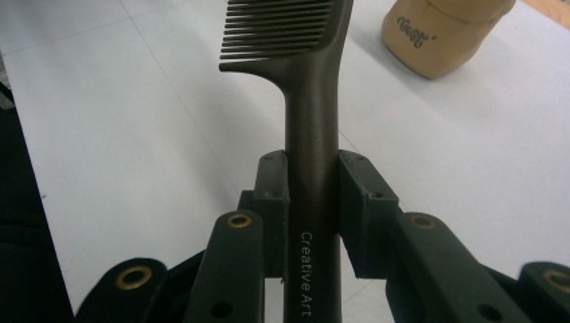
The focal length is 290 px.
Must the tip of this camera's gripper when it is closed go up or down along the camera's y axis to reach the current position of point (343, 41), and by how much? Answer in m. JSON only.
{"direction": "up", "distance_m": 0.046}

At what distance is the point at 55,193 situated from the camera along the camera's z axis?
18.8cm

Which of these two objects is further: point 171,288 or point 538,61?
point 538,61

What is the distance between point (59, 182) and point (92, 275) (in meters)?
0.07

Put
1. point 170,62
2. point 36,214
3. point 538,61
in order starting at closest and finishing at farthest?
point 36,214, point 170,62, point 538,61

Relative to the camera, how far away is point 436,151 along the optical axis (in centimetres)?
22.4

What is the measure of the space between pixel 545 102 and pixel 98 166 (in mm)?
369

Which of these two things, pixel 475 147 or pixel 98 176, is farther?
pixel 475 147

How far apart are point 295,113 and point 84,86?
0.22m

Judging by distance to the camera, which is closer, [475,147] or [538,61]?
[475,147]

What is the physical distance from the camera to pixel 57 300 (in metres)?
0.16

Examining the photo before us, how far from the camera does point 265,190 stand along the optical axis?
7.4 centimetres

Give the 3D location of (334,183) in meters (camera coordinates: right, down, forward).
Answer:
(0.015, 0.007, 0.088)

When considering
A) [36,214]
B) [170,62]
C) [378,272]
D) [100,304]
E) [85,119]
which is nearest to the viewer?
[100,304]

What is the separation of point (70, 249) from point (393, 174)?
214 millimetres

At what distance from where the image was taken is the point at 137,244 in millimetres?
176

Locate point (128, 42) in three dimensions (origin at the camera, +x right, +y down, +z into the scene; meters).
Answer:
(-0.140, -0.107, 0.261)

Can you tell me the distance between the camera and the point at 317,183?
0.282ft

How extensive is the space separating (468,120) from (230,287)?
0.848 feet

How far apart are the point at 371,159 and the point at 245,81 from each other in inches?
4.80

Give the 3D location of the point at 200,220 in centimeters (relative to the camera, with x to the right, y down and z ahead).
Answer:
(-5.3, 3.8, 18.6)

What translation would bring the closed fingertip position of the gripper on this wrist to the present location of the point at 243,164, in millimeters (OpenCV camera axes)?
(-38, -4, 96)

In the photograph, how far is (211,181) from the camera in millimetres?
200

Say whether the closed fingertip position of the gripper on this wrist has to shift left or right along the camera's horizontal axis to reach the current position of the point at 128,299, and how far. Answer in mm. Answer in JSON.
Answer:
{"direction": "left", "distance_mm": 37}

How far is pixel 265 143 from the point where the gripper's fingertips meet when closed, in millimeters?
110

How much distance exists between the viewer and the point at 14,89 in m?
0.23

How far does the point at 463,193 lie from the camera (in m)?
0.21
